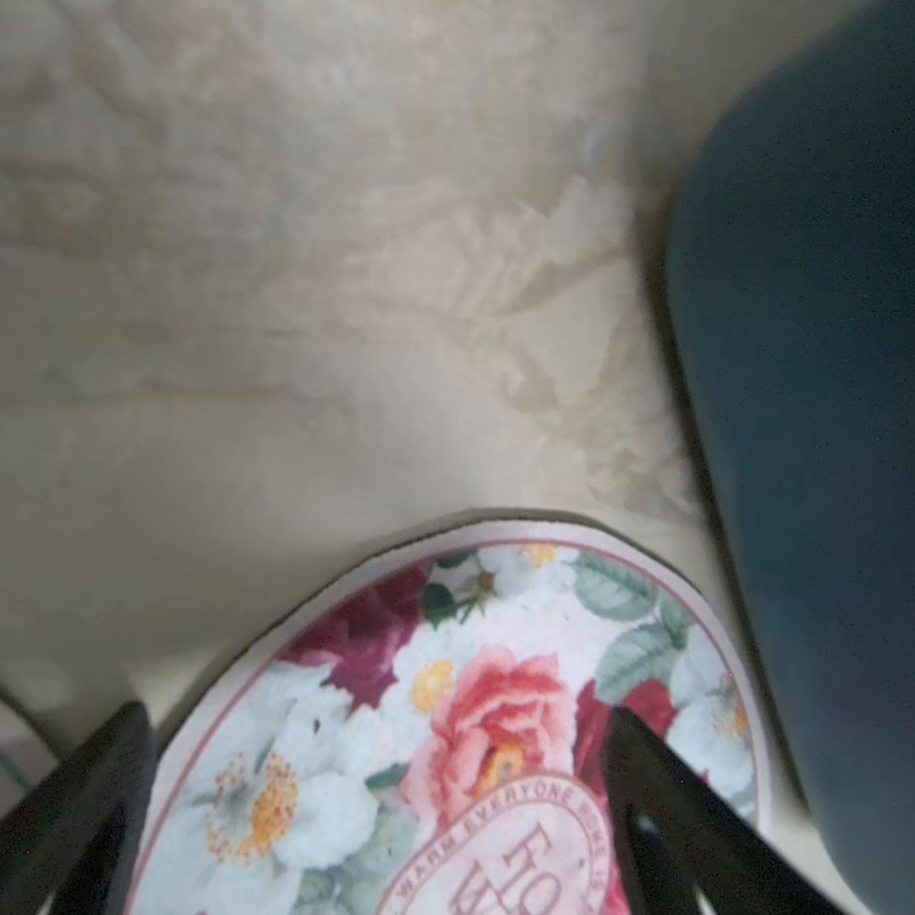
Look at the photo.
**Question:** Do the fingers need to come up or go down in the wrist cam's view to aim at the rose-printed coaster @ (380, 776)?
**Answer:** down

**Question:** Could you work out how far sideways the hand must move to line up with the rose-printed coaster @ (380, 776)?
**Answer:** left by 0.4 cm

